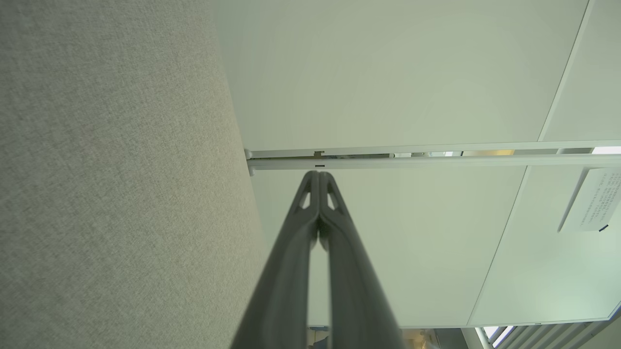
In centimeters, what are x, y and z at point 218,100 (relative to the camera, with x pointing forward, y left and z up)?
(33.8, 13.2, 9.4)

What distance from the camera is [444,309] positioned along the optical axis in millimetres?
1124

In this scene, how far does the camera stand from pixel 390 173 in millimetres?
827

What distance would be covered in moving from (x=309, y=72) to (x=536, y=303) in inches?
55.97

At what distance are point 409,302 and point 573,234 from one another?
703 millimetres

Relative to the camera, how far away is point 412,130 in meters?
0.763

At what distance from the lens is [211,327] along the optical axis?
298 mm

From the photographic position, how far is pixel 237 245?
0.386m

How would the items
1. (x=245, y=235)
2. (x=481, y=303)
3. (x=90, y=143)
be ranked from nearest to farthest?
(x=90, y=143)
(x=245, y=235)
(x=481, y=303)

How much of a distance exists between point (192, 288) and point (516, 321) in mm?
1539

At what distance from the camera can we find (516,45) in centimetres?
61.5

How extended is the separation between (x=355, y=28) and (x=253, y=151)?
504 millimetres

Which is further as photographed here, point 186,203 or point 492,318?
point 492,318

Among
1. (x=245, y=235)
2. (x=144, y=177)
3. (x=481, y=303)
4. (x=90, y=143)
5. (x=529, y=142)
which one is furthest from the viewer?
(x=481, y=303)

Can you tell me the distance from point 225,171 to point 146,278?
0.580 ft

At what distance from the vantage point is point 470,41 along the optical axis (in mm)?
628

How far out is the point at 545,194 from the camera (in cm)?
79.4

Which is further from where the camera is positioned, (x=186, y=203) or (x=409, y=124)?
(x=409, y=124)

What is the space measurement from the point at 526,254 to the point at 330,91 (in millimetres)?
1008

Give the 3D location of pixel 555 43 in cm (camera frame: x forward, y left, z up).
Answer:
(60.0, -65.9, 33.0)

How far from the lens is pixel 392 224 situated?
2.975ft

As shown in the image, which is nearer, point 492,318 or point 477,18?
point 477,18

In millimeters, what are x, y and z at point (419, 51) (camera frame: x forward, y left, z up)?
(661, -309, 325)
